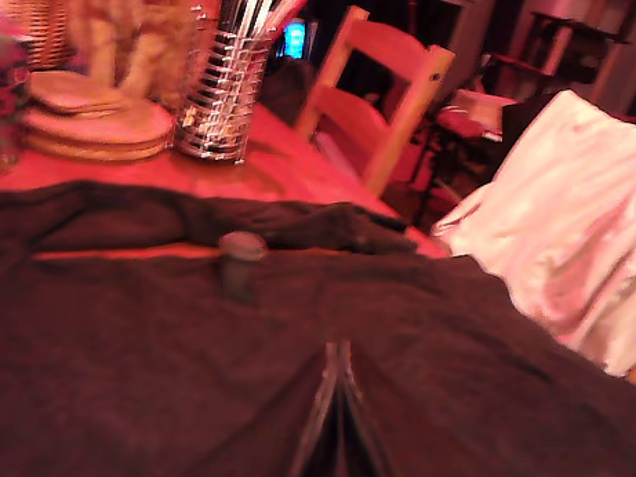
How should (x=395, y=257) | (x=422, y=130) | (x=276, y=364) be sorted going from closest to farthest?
1. (x=276, y=364)
2. (x=395, y=257)
3. (x=422, y=130)

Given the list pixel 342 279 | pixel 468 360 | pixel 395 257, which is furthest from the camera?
pixel 395 257

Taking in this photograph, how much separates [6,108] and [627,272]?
2.001 feet

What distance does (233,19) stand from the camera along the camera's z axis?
26.08 inches

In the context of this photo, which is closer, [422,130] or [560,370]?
[560,370]

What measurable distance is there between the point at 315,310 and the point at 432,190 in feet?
7.580

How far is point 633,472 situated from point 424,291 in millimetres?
213

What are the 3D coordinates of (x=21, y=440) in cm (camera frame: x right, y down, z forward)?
(-14.8, 10.1, 31.4)

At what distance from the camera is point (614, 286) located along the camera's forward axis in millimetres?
640

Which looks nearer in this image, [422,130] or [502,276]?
[502,276]

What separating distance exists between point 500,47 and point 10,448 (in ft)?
11.766

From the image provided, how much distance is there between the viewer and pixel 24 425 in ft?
1.060

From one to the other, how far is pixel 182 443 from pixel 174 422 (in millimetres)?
16

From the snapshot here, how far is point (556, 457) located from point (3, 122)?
1.725 feet

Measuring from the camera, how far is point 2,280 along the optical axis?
41.1 centimetres

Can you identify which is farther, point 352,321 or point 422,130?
point 422,130

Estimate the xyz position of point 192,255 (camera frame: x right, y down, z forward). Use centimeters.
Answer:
(-10.6, 1.5, 52.6)

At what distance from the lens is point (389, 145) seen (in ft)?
3.156

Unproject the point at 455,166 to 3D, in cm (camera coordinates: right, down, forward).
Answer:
(54.8, -28.9, 247.6)

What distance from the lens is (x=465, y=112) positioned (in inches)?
97.36

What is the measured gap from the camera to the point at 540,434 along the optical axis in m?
0.424

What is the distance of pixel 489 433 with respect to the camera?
41.2cm

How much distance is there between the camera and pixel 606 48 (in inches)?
130.08
